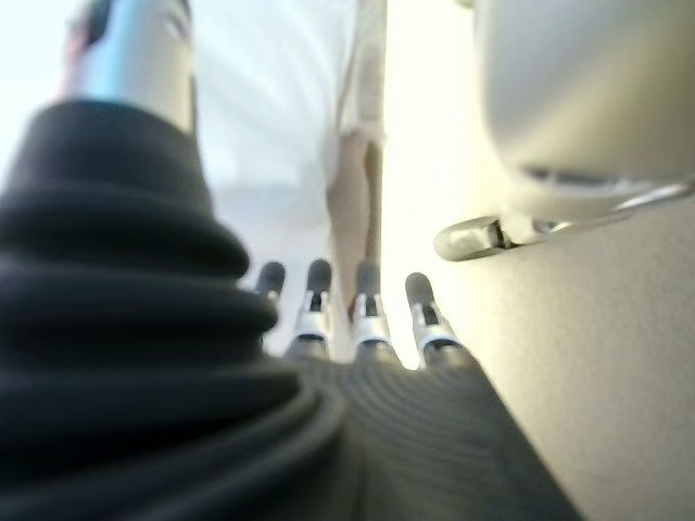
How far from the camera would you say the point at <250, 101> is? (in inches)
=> 10.1in
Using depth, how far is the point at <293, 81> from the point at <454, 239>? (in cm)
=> 36.5cm
